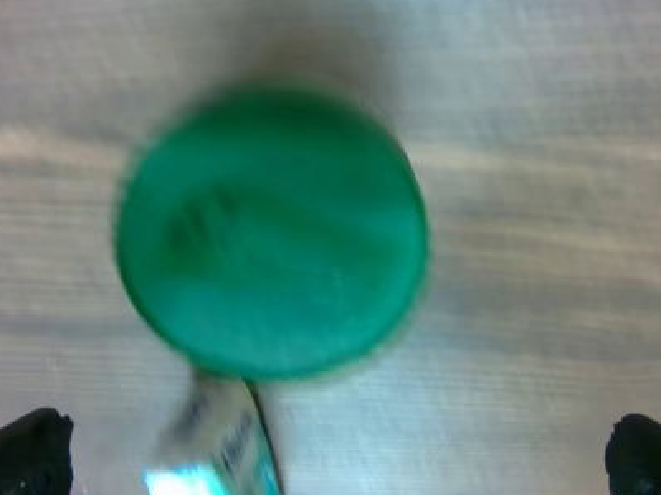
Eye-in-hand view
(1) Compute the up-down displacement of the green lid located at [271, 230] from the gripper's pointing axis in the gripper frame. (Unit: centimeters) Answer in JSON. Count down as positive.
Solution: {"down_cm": -2.9}
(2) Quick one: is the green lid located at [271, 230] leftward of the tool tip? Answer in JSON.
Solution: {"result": true}
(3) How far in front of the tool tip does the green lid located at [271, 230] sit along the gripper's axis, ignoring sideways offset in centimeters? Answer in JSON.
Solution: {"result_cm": 2.7}
